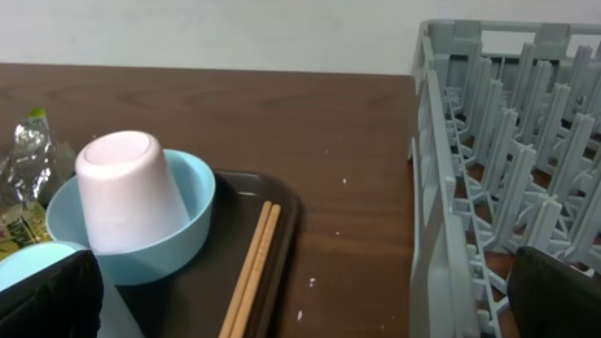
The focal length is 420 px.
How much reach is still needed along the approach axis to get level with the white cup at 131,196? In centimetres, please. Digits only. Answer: 16.0
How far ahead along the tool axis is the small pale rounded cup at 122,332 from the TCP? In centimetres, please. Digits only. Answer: 8.8
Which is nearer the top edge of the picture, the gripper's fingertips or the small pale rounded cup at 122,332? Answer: the gripper's fingertips
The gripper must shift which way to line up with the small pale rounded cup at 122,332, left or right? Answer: left
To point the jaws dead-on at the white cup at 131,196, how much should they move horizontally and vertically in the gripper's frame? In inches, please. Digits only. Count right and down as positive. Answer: -4.3, 3.2
